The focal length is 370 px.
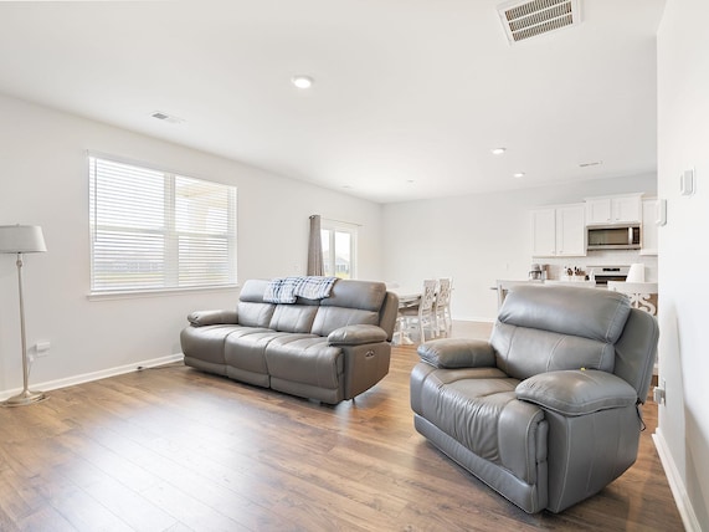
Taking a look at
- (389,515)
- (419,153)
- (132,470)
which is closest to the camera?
(389,515)

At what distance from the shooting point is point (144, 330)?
429 cm

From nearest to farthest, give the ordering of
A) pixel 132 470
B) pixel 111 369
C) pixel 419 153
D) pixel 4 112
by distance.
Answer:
pixel 132 470, pixel 4 112, pixel 111 369, pixel 419 153

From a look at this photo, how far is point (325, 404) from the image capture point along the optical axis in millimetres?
3042

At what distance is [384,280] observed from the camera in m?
8.89

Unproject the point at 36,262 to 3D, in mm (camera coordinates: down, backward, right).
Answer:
(-29, -3502, -2925)

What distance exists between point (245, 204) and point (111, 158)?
1761 millimetres

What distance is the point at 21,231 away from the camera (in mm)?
3134

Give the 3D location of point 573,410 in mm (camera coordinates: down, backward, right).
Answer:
(600, -1495, 909)

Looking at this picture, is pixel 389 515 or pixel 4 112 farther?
pixel 4 112

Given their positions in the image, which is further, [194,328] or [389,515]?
[194,328]

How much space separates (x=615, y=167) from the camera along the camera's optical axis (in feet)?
18.2

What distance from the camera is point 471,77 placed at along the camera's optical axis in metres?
2.91

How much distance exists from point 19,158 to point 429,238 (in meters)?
6.72

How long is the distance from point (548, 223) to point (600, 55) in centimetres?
450

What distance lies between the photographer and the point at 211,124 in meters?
3.96

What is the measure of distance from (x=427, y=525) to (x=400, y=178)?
5414 millimetres

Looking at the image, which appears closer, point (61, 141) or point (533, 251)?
point (61, 141)

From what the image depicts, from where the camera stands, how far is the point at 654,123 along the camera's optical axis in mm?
3805

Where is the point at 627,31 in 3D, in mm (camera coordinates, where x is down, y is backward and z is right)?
(-1514, -2315, 1768)

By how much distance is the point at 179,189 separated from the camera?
4.67 meters

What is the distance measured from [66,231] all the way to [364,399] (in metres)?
3.29

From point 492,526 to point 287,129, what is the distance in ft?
12.7
